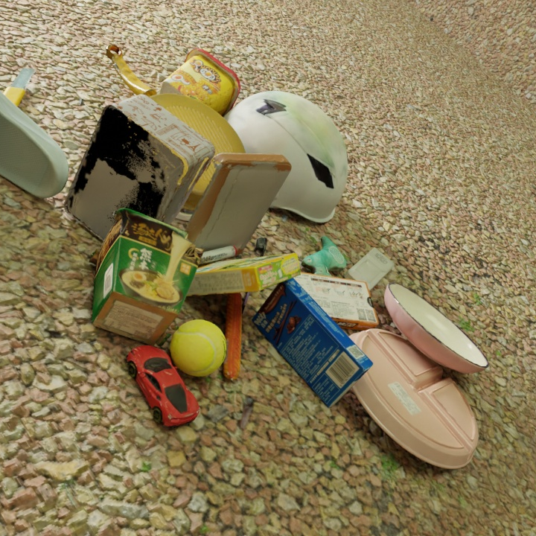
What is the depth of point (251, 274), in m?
0.854
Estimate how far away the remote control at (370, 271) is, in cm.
114.0
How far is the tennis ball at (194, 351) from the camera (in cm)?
78.9
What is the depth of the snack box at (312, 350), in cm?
88.0
